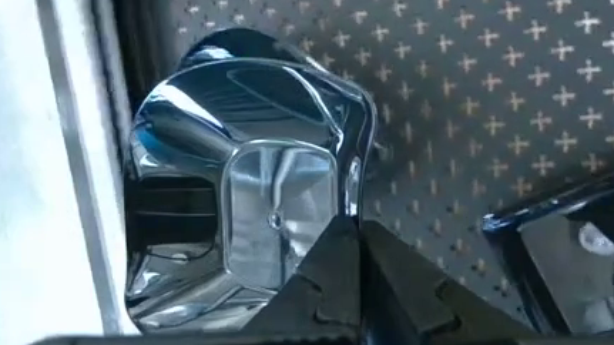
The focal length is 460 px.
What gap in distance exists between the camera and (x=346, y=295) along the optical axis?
0.07 meters

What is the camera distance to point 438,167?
0.18m

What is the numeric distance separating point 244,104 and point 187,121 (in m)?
0.02

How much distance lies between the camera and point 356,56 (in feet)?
0.60

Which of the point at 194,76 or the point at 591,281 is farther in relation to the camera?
the point at 591,281

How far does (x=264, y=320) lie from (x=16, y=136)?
6.118 ft

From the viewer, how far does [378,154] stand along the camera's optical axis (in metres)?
0.19

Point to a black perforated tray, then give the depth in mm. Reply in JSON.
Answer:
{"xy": [505, 54], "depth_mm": 161}

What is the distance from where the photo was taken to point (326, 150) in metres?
0.13

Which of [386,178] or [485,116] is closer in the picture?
[485,116]

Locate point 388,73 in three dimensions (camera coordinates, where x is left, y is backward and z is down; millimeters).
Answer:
(-32, -180, -39)

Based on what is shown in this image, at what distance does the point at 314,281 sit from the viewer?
2.88 inches

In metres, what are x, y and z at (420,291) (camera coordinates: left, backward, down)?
(-0.018, -0.071, 0.018)

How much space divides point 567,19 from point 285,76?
0.325ft

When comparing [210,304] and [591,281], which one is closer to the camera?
[210,304]

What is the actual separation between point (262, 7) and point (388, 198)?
9.7 centimetres

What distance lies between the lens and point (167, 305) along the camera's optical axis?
14.0 centimetres

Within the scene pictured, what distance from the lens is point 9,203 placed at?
1.72 metres
